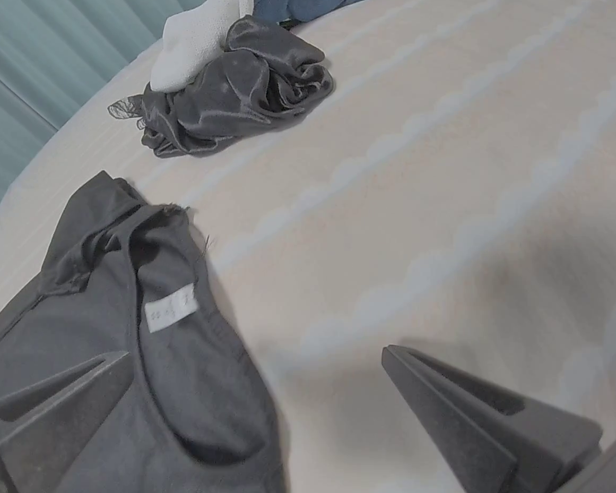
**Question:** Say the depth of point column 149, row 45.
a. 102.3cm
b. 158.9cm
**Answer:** a. 102.3cm

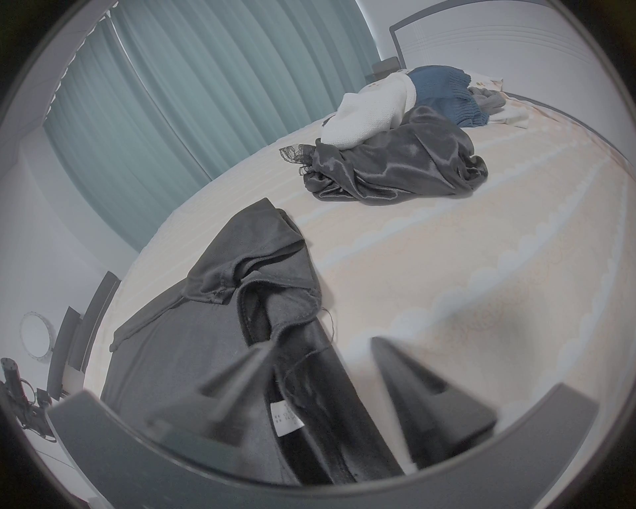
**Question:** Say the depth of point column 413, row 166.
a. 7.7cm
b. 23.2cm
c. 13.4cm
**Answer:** c. 13.4cm

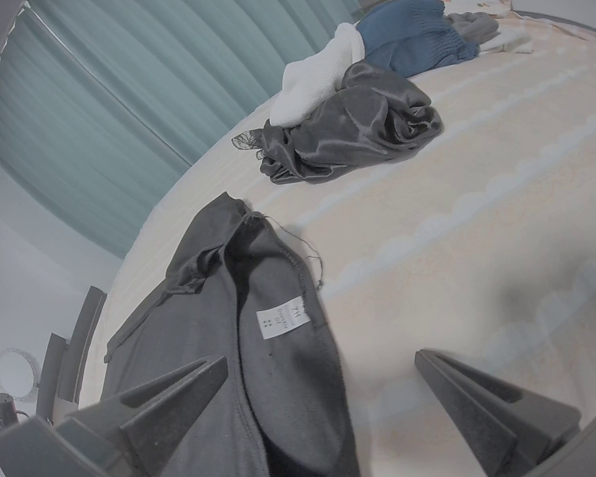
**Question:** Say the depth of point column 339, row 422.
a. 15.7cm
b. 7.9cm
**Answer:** b. 7.9cm

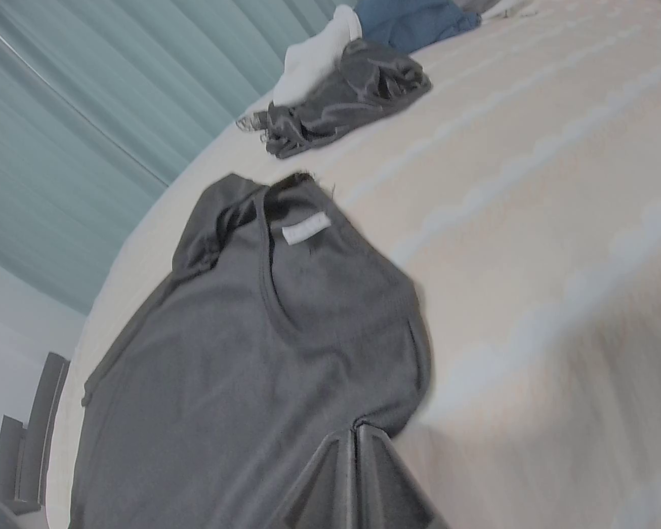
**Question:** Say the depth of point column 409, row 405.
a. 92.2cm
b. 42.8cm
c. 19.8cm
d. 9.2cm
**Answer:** d. 9.2cm

